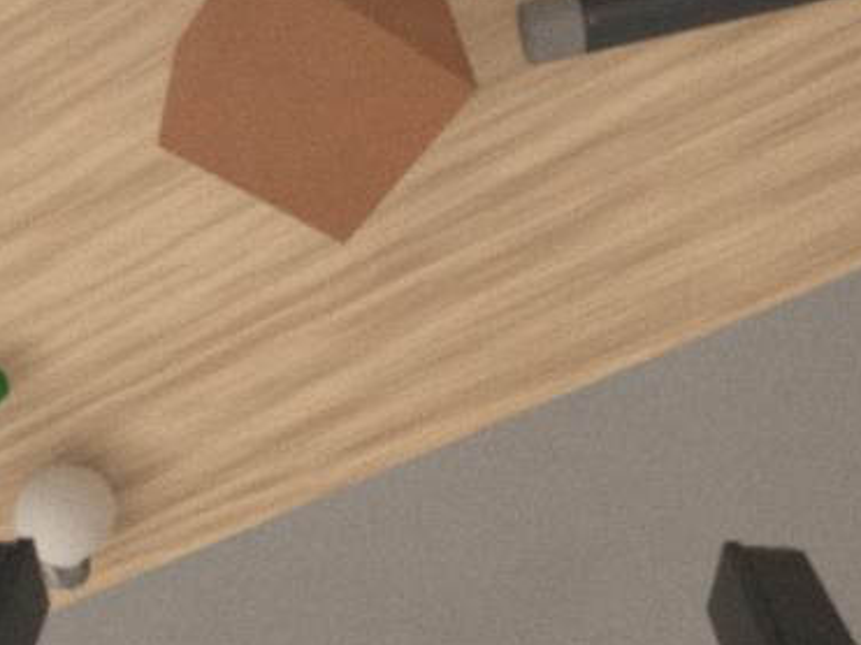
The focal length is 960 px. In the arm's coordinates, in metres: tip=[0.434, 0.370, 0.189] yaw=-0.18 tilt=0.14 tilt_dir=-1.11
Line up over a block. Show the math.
Block: at (314, 70)
Where the gripper would land: (336, 153)
Gap right in the image ≈ -0.003 m
Gap up in the image ≈ 0.019 m
Image right, in the arm's axes = (cos(yaw), sin(yaw)) = (cos(-0.18), sin(-0.18)) = (0.984, -0.179)
Image up, in the arm's axes = (-sin(yaw), cos(yaw)) = (0.179, 0.984)
Move = gap right × image right + gap up × image up = -0.003 × (0.984, -0.179) + 0.019 × (0.179, 0.984) = (0.000, 0.019) m
Goal = tip + move = (0.434, 0.370) + (0.000, 0.019) = (0.434, 0.389) m
Length of the move = √(0.000² + 0.019²) = 0.019 m
Lined up to begin with (within 0.02 m)? 0.019 < 0.02, so yes
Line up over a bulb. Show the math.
Bulb: at (66, 520)
Where the gripper would land: (336, 153)
Gap right in the image ≈ -0.081 m
Gap up in the image ≈ -0.132 m
Image right, in the arm's axes = (cos(yaw), sin(yaw)) = (cos(-0.18), sin(-0.18)) = (0.984, -0.179)
Image up, in the arm's axes = (-sin(yaw), cos(yaw)) = (0.179, 0.984)
Move = gap right × image right + gap up × image up = -0.081 × (0.984, -0.179) + (-0.132) × (0.179, 0.984) = (-0.103, -0.115) m
Goal = tip + move = (0.434, 0.370) + (-0.103, -0.115) = (0.331, 0.255) m
Length of the move = √((-0.103)² + (-0.115)²) = 0.154 m
Lined up to begin with (within 0.02 m)? 0.154 ≥ 0.02, so no
